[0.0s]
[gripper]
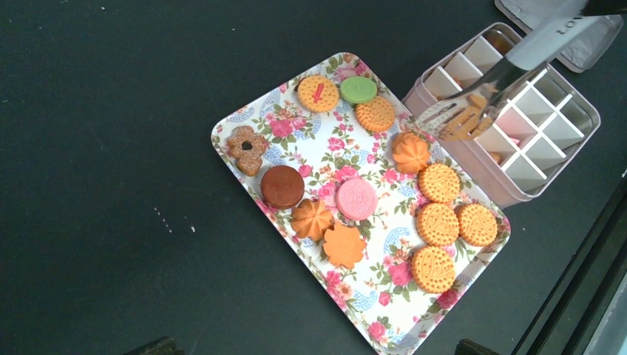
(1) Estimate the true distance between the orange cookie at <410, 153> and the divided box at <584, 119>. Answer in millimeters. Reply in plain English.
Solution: As the crow flies, the orange cookie at <410, 153> to the divided box at <584, 119> is 236 mm.
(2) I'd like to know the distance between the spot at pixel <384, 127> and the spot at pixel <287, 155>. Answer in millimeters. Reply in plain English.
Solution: Going straight from the spot at pixel <384, 127> to the spot at pixel <287, 155> covers 119 mm.
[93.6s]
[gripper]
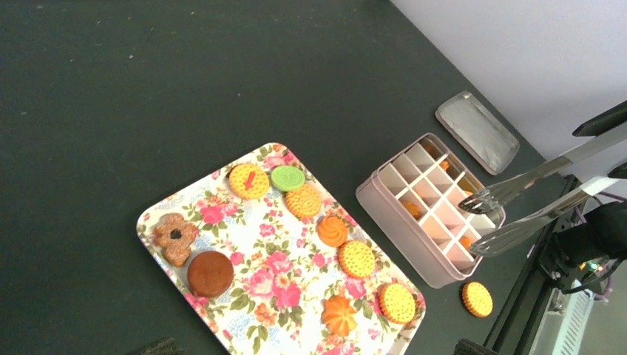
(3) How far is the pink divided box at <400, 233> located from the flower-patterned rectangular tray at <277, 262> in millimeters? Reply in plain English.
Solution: The estimated distance from the flower-patterned rectangular tray at <277, 262> to the pink divided box at <400, 233> is 174 mm.
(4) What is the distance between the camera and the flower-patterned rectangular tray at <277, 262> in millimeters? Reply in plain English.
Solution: Seen from the camera, the flower-patterned rectangular tray at <277, 262> lies at a depth of 364 mm.
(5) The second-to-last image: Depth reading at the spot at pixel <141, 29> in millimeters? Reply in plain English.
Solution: Relative to the camera, the spot at pixel <141, 29> sits at a depth of 374 mm.
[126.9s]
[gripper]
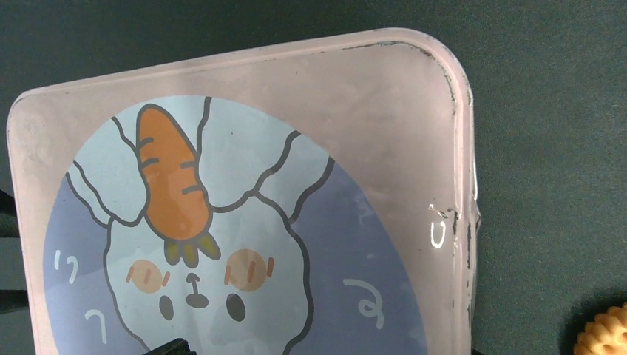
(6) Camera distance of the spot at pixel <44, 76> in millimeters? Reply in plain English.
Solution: The distance between the lens and the spot at pixel <44, 76> is 241 mm.
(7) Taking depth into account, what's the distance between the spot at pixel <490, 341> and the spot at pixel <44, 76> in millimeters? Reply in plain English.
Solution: The distance from the spot at pixel <490, 341> to the spot at pixel <44, 76> is 331 mm.
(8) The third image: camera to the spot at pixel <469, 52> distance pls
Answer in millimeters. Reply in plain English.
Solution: From the lens, the spot at pixel <469, 52> is about 121 mm away.
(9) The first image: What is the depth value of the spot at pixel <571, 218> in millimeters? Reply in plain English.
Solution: The spot at pixel <571, 218> lies at roughly 400 mm from the camera.
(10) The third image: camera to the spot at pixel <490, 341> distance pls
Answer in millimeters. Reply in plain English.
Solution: From the look of it, the spot at pixel <490, 341> is 130 mm from the camera.
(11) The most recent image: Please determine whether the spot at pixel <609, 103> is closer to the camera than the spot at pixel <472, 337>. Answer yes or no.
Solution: yes
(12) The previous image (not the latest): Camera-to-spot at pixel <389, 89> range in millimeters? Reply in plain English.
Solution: Along the camera's viewing axis, the spot at pixel <389, 89> is 661 mm out.
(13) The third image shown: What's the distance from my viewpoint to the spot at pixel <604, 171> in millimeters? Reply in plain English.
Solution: The distance between the lens and the spot at pixel <604, 171> is 108 mm.
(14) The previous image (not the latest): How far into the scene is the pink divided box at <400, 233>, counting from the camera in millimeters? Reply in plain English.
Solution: The camera depth at the pink divided box at <400, 233> is 435 mm.
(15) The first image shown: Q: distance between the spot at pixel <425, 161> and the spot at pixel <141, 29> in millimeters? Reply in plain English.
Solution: The real-world distance between the spot at pixel <425, 161> and the spot at pixel <141, 29> is approximately 367 mm.
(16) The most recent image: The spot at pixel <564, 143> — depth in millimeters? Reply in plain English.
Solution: The spot at pixel <564, 143> lies at roughly 112 mm from the camera.
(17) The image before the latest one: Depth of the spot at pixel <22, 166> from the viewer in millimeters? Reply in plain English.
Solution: Looking through the camera, the spot at pixel <22, 166> is about 310 mm away.
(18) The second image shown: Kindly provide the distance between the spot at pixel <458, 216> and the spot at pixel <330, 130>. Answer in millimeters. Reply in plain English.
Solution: distance from the spot at pixel <458, 216> to the spot at pixel <330, 130> is roughly 232 mm
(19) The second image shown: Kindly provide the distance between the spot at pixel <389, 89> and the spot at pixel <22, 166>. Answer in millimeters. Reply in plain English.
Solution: Between the spot at pixel <389, 89> and the spot at pixel <22, 166>, the distance is 586 mm.
